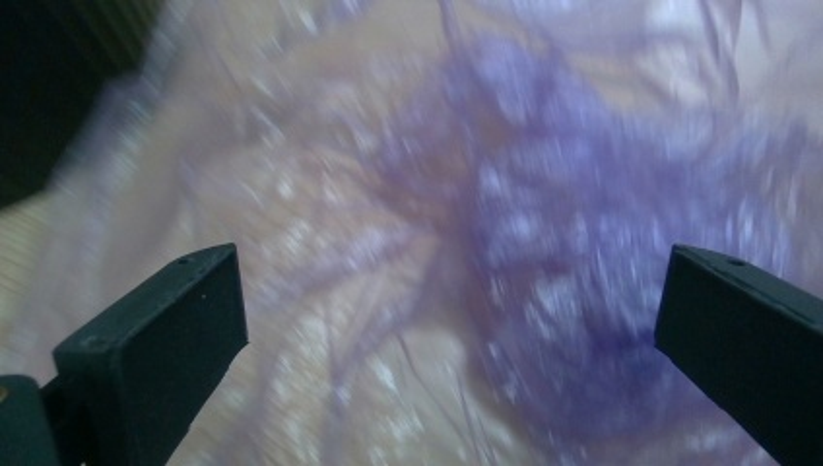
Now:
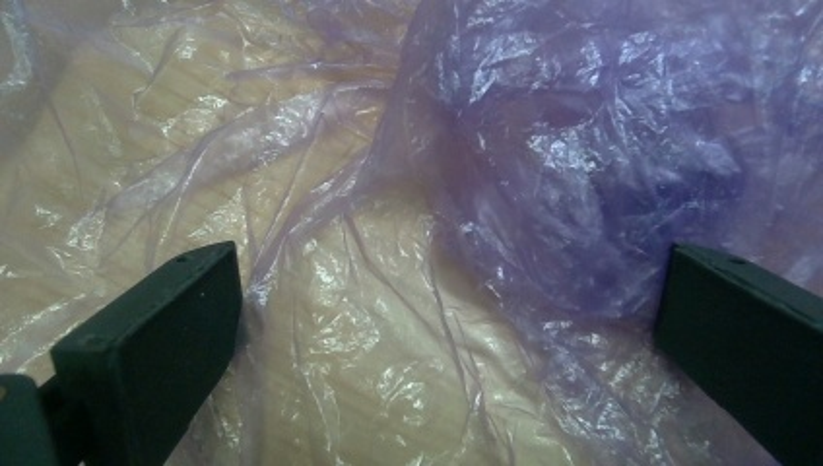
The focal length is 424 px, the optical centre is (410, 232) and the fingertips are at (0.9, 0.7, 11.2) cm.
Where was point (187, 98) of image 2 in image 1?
[282, 225]
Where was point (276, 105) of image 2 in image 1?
[350, 234]
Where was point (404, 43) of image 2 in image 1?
[449, 193]
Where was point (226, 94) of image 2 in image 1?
[312, 223]
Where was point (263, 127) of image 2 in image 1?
[340, 252]
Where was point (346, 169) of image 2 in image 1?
[401, 295]
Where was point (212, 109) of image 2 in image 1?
[302, 236]
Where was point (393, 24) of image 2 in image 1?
[442, 174]
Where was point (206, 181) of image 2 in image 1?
[298, 296]
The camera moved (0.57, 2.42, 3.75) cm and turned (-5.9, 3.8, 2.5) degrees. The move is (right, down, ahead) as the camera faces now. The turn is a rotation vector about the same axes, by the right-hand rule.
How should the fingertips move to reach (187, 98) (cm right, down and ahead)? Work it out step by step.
Match in image 1: (282, 225)
Lens distortion: small
Without the rotation = (282, 225) rotated by (5.9, -3.8, -2.5) degrees = (249, 187)
Parallax in y = 187 − 98 = 89 px
Pixels from centre = 187 − 232 = -45 px
Depth = (focal length × move down − pixels from centre × move ahead) / parallax = (424 × 2.42 − (-45) × 3.75) / 89 = (1026.08 − (-168.75)) / 89 = 1194.83 / 89 = 13.4 cm
Right of the camera = (x − centre x) × depth / focal length = (187 − 410) × 13.4 / 424 = -7.0 cm
Down from the camera = (y − centre y) × depth / focal length = (98 − 232) × 13.4 / 424 = -4.2 cm
Offset = (right, down, depth) − fingertips = (-7.0, -4.2, 13.4) − (0.9, 0.7, 11.2) = (-7.9, -4.9, 2.2) cm
Between the fingers? no
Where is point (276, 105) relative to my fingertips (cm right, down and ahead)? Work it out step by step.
Match in image 1: (350, 234)
Lens distortion: small
Without the rotation = (350, 234) rotated by (5.9, -3.8, -2.5) degrees = (320, 193)
Parallax in y = 193 − 105 = 88 px
Pixels from centre = 193 − 232 = -39 px
Depth = (focal length × move down − pixels from centre × move ahead) / parallax = (424 × 2.42 − (-39) × 3.75) / 88 = (1026.08 − (-146.25)) / 88 = 1172.33 / 88 = 13.3 cm
Right of the camera = (x − centre x) × depth / focal length = (276 − 410) × 13.3 / 424 = -4.2 cm
Down from the camera = (y − centre y) × depth / focal length = (105 − 232) × 13.3 / 424 = -4.0 cm
Offset = (right, down, depth) − fingertips = (-4.2, -4.0, 13.3) − (0.9, 0.7, 11.2) = (-5.1, -4.7, 2.1) cm
Between the fingers? no
